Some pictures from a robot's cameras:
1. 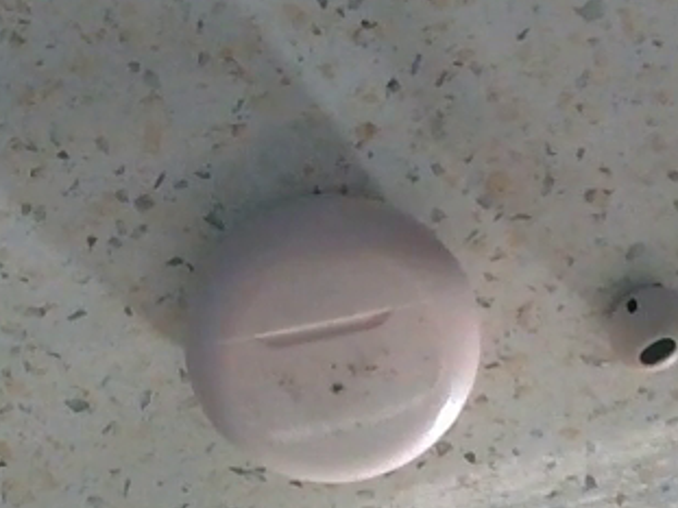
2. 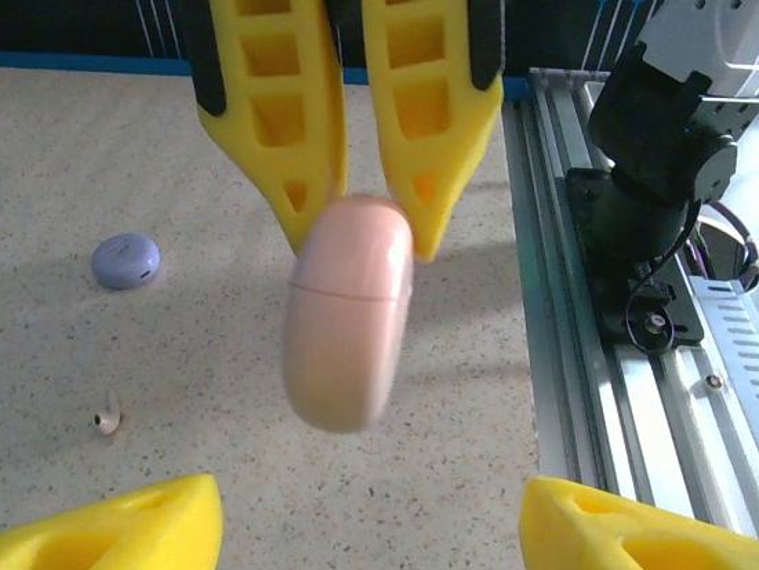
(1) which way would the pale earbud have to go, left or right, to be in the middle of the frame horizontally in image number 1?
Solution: Left.
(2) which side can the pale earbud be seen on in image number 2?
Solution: Left.
